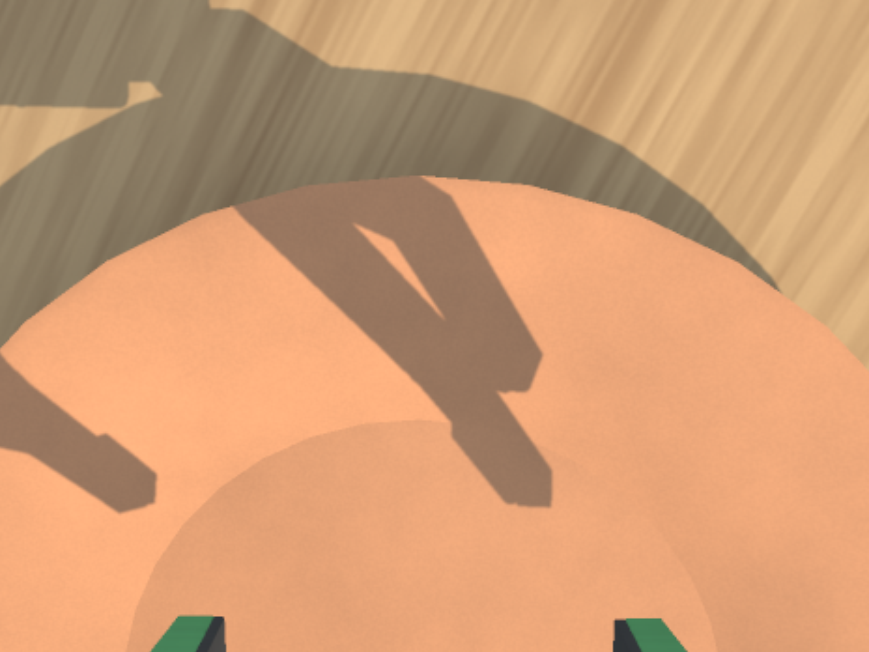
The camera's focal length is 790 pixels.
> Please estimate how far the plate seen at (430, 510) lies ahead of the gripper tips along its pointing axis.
roughly 2.4cm
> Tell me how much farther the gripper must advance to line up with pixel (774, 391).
roughly 0.9cm
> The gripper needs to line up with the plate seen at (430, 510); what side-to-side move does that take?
right 0.3cm
